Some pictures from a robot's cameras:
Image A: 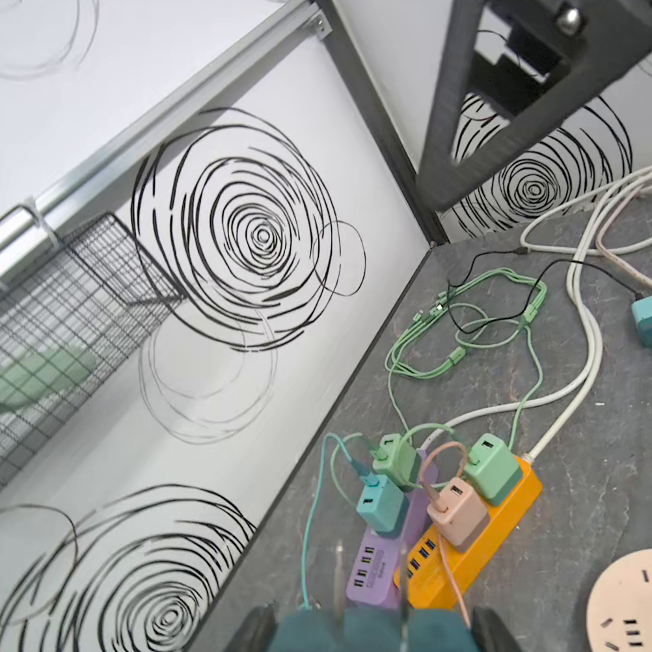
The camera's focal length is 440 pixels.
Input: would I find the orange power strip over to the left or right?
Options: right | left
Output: right
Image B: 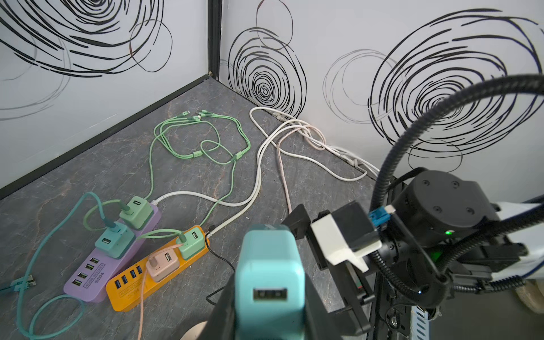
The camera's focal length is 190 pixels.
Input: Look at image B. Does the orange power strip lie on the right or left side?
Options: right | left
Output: left
